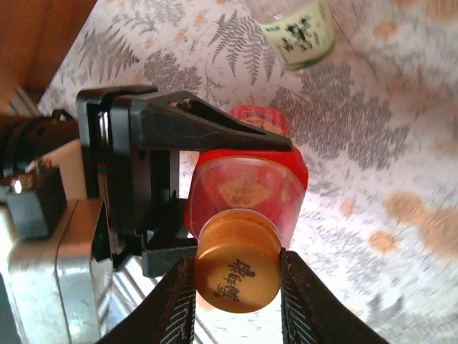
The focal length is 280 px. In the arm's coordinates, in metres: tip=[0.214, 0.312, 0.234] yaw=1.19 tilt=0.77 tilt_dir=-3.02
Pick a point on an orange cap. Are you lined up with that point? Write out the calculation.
Orange cap: at (237, 269)
Going straight down, the gripper lands at: (235, 268)
Offset right in the image: about 0.005 m
Offset up in the image: about 0.001 m
Image right, in the arm's axes = (cos(yaw), sin(yaw)) = (cos(1.19), sin(1.19)) = (0.372, 0.928)
Image up, in the arm's axes = (-sin(yaw), cos(yaw)) = (-0.928, 0.372)
Move = offset right * image right + offset up * image up = 0.005 * (0.372, 0.928) + 0.001 * (-0.928, 0.372) = (0.001, 0.005) m
New position = tip + move = (0.214, 0.312) + (0.001, 0.005) = (0.215, 0.317) m
Length of the move = sqrt(0.001^2 + 0.005^2) = 0.005 m
Lined up (within 0.02 m)? 0.005 < 0.02, so yes
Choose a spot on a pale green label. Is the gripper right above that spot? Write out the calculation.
Pale green label: at (297, 32)
Going straight down, the gripper lands at: (235, 268)
Offset right in the image: about 0.005 m
Offset up in the image: about 0.173 m
Image right, in the arm's axes = (cos(yaw), sin(yaw)) = (cos(1.19), sin(1.19)) = (0.372, 0.928)
Image up, in the arm's axes = (-sin(yaw), cos(yaw)) = (-0.928, 0.372)
Move = offset right * image right + offset up * image up = 0.005 * (0.372, 0.928) + 0.173 * (-0.928, 0.372) = (-0.159, 0.069) m
New position = tip + move = (0.214, 0.312) + (-0.159, 0.069) = (0.055, 0.381) m
Length of the move = sqrt((-0.159)^2 + 0.069^2) = 0.173 m
Lined up (within 0.02 m)? 0.173 >= 0.02, so no
